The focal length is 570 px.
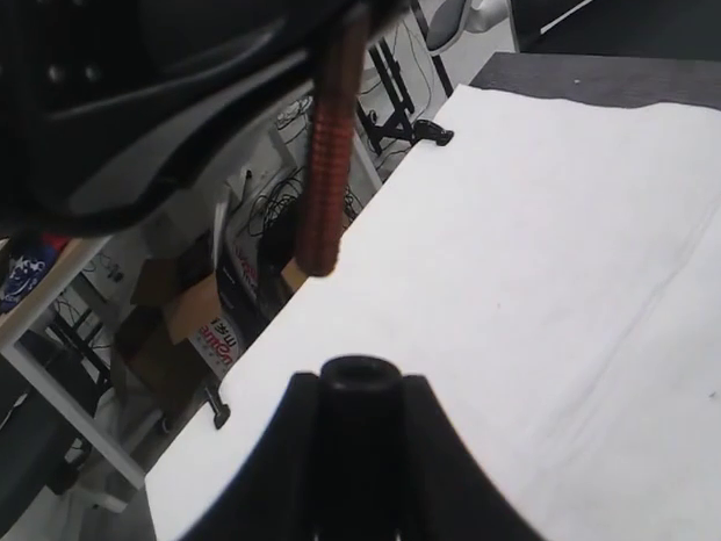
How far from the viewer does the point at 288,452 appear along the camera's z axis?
0.302 feet

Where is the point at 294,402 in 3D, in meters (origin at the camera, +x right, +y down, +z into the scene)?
(-0.012, 0.024, 0.106)

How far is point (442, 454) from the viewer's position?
9.3 centimetres

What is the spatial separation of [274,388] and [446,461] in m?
0.464

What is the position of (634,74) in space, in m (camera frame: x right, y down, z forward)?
(0.263, -0.188, 0.542)

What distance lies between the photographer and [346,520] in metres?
0.103

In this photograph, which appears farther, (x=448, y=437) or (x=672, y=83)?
(x=672, y=83)

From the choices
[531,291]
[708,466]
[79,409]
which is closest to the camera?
[708,466]

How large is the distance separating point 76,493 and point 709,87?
91.2 centimetres

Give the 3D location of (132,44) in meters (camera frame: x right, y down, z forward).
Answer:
(-0.035, -0.035, 0.088)

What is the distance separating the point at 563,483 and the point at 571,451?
0.064 ft

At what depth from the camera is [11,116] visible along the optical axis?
9.4 centimetres

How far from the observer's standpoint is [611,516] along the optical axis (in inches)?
12.43

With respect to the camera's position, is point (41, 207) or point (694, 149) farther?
point (694, 149)

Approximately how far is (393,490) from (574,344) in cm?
32.1

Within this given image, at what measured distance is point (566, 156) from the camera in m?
0.512

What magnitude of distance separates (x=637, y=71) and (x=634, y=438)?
37.2cm

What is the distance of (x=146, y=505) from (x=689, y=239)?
0.501 metres

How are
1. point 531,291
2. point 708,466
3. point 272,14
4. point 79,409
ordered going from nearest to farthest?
point 272,14 → point 708,466 → point 531,291 → point 79,409

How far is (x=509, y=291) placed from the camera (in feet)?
1.489

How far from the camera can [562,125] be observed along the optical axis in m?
0.537

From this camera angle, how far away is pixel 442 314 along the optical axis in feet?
1.575

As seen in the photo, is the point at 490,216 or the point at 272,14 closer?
the point at 272,14
